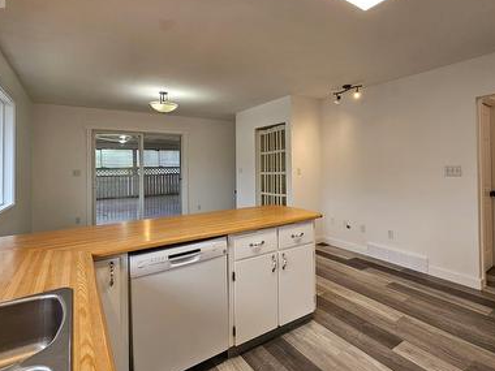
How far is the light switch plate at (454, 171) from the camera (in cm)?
308.4
